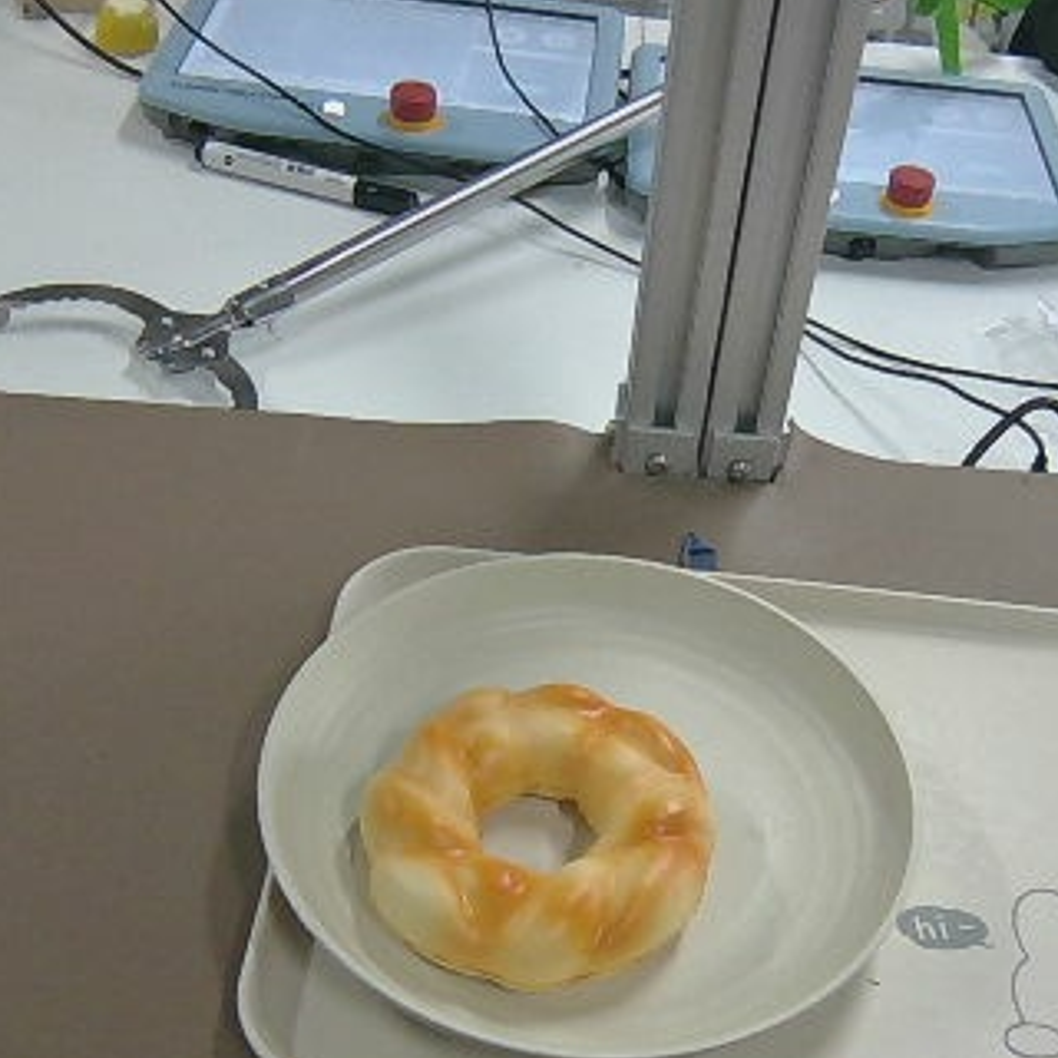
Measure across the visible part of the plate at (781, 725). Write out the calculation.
Actual size ≈ 19.5 cm
Edges: (259, 808), (910, 808)
Size in pixels = 910 - 259 = 651 px
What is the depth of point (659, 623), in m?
0.533
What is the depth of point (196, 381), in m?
0.794
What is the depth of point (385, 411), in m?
0.805
